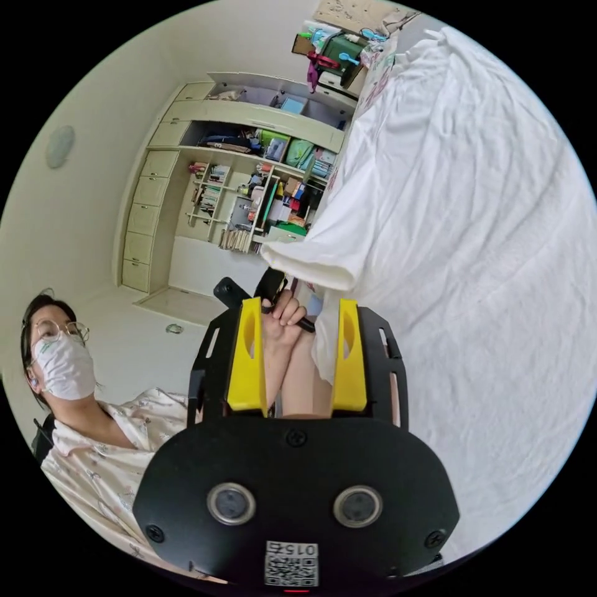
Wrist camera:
camera-nearest of the spot at (180, 278) and the spot at (227, 173):
the spot at (227, 173)
the spot at (244, 154) / the spot at (230, 196) distance:
0.93 m
depth to the spot at (213, 163):
2.49 m
distance camera to the spot at (199, 249):
3.27 m
